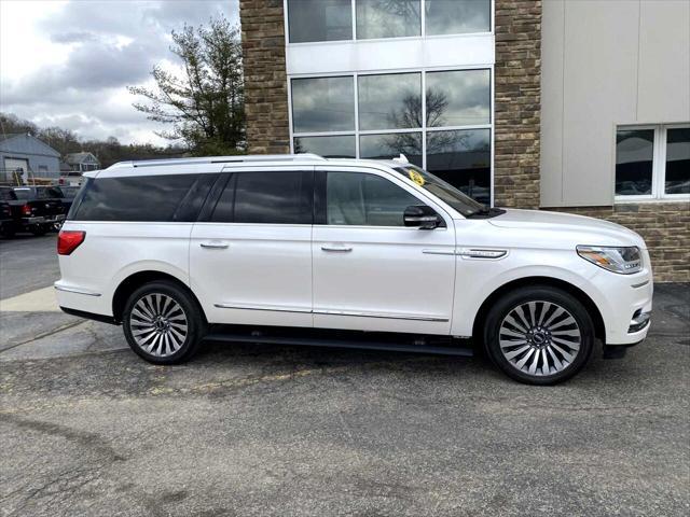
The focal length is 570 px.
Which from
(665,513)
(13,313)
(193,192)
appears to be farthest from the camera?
(13,313)

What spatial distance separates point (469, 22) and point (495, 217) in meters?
5.07

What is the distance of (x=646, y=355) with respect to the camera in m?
5.44

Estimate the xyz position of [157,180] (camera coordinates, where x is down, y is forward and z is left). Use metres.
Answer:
(-0.74, 5.39, 1.78)

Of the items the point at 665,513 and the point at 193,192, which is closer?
the point at 665,513

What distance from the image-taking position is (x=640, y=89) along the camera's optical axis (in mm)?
8672

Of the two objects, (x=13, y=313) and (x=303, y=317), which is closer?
(x=303, y=317)

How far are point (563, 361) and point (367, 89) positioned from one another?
5.92m

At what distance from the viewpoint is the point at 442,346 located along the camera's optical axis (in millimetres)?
4836

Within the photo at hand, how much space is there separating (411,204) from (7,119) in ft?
276

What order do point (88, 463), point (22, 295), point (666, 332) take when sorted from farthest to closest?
1. point (22, 295)
2. point (666, 332)
3. point (88, 463)

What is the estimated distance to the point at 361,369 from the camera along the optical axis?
16.9ft

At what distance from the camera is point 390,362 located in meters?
5.34

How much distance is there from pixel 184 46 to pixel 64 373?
17.7m

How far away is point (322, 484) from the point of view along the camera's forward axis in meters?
3.25

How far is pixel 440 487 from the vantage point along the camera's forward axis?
3.18 metres

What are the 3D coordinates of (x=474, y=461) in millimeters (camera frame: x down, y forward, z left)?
(1243, 3467, -795)

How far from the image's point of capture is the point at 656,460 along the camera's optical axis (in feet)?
11.3

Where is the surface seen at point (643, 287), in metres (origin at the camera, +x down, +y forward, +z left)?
(0.23, 4.47, -2.35)

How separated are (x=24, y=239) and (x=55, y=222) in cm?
152

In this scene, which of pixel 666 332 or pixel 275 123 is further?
pixel 275 123

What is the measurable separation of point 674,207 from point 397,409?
6910mm

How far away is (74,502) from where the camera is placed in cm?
314
